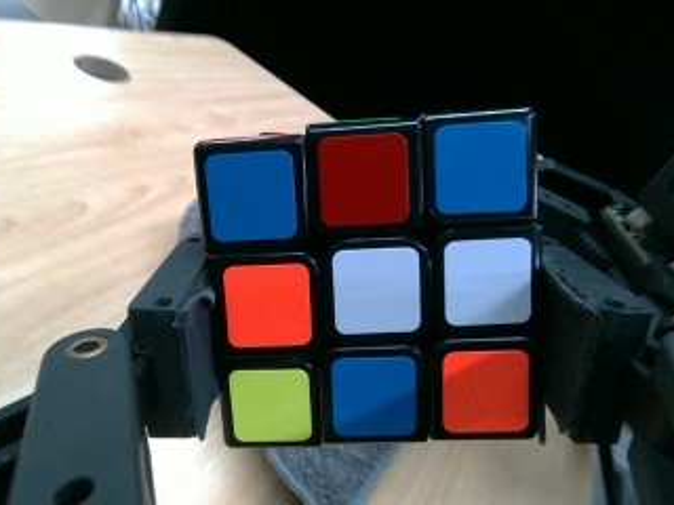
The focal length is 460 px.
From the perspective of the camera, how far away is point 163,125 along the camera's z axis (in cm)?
39.0

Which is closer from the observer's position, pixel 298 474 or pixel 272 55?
pixel 298 474

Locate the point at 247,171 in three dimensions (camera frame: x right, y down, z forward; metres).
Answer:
(-0.017, -0.015, 0.084)

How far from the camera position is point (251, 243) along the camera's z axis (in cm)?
8.7

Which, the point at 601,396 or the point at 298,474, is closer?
the point at 601,396

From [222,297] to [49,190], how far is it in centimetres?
24.5

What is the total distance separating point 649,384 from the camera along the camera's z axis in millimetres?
68

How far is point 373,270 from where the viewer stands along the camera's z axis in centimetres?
8.5

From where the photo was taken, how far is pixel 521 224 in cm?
8.4

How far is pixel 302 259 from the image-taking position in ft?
0.28

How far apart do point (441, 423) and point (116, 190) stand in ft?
0.91

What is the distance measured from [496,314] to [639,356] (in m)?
0.02

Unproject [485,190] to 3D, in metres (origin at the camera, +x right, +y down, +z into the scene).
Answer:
(0.026, -0.011, 0.083)

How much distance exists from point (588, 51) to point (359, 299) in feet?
3.58

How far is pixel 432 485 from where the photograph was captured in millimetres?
243

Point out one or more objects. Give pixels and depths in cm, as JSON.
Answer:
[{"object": "colourful cube", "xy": [373, 276], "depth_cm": 8.5}]

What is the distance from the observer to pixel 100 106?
0.37 metres

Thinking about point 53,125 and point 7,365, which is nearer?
point 7,365
